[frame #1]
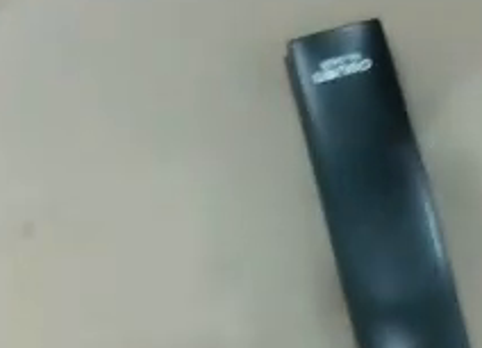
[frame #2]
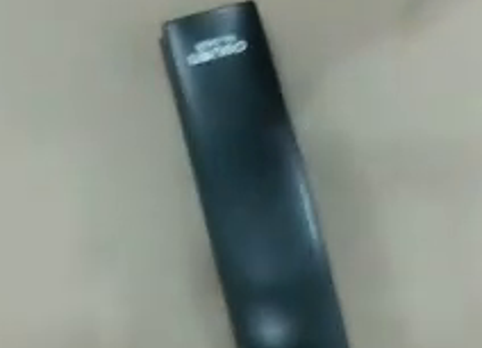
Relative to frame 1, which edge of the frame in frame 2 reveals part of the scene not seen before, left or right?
right
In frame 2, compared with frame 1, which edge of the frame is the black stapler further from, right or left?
right
